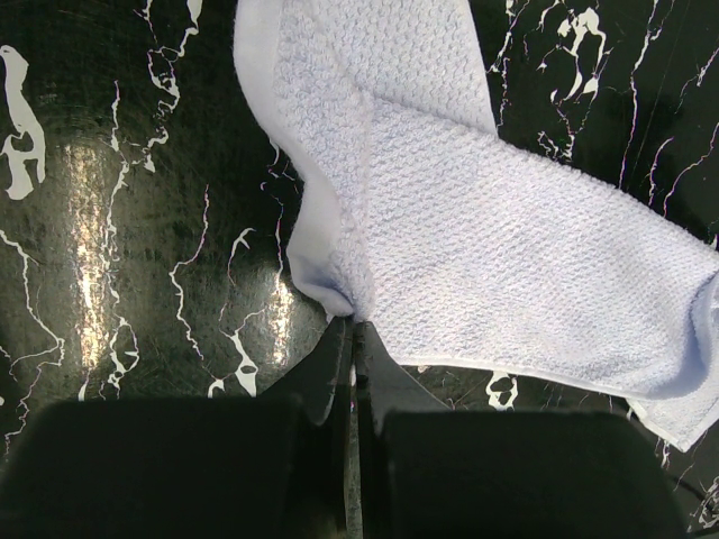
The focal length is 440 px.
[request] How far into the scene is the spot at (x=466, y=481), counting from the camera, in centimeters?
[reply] 3.0cm.
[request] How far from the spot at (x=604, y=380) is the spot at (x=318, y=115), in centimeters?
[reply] 24.7cm.
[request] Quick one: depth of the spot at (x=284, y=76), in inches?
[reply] 6.3in.
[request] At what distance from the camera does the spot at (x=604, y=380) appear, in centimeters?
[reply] 28.2cm.
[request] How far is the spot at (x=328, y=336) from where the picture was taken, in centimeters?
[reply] 12.2cm.
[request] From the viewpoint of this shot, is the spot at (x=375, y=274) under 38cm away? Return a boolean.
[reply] True
